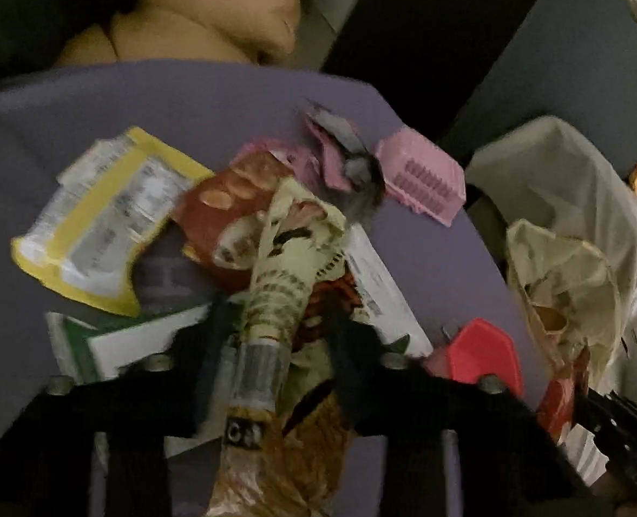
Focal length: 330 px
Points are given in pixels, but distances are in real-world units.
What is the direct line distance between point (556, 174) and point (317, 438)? 19.8 in
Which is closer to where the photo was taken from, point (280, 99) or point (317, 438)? Point (317, 438)
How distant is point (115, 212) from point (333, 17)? 106.5 in
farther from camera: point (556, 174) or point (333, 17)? Point (333, 17)
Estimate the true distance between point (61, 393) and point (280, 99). 11.0 in
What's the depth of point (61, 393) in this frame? 2.4 in
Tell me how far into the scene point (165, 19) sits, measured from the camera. 12.9 in
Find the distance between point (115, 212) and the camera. 5.6 in
